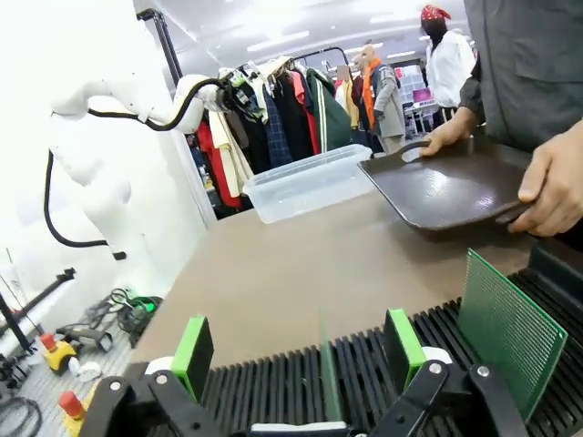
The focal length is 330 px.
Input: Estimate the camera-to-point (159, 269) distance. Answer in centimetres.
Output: about 94.4 centimetres
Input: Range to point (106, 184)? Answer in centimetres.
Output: about 81.9 centimetres
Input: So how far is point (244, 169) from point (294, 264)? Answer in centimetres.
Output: about 159.7 centimetres
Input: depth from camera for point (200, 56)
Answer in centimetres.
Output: about 446.5 centimetres
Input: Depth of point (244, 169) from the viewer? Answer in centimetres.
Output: about 204.9 centimetres
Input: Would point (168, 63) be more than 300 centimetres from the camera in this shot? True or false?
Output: false
